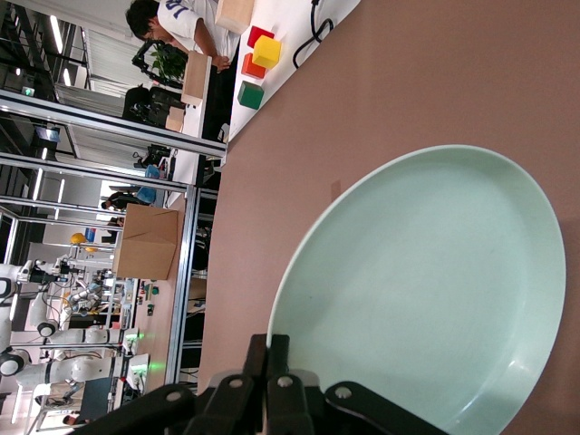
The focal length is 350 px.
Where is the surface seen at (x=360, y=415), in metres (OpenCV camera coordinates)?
(0.019, 0.054, 0.098)

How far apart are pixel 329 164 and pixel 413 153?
38.1 cm

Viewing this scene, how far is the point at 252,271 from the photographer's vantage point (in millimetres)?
742

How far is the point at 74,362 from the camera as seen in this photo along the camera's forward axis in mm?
2109

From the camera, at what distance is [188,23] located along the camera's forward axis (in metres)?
2.150

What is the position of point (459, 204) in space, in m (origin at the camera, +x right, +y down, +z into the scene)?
(0.078, -0.008, 0.162)

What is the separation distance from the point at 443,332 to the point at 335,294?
62mm

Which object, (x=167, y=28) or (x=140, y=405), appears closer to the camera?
(x=140, y=405)

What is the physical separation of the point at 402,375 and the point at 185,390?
0.113 meters

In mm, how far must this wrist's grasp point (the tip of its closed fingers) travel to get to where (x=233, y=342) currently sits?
666

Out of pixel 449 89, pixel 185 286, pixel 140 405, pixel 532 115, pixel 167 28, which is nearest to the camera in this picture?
pixel 140 405

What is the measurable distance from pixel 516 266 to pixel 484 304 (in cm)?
2.6

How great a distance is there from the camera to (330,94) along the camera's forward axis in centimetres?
55.0

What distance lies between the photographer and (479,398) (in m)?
0.190

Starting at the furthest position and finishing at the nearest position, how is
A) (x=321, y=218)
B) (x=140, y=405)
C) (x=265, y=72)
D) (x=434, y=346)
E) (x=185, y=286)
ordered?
(x=185, y=286)
(x=265, y=72)
(x=434, y=346)
(x=321, y=218)
(x=140, y=405)

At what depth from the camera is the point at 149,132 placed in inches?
40.17

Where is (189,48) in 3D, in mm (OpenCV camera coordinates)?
(-682, -1145, 2308)

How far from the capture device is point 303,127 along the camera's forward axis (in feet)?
2.043

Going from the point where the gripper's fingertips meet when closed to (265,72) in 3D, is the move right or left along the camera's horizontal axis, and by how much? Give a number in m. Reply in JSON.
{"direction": "left", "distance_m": 0.061}

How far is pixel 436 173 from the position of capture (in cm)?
15.4

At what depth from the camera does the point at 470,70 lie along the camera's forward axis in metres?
0.318

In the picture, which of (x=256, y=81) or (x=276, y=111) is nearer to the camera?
(x=276, y=111)

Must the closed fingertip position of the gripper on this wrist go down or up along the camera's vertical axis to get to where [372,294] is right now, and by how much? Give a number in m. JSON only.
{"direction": "up", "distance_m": 0.028}

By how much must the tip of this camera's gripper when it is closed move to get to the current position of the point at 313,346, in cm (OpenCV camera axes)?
(2.0, -0.5, -0.3)

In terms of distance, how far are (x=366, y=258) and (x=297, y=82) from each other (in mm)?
592

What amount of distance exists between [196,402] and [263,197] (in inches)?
25.56

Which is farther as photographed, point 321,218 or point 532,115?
point 532,115
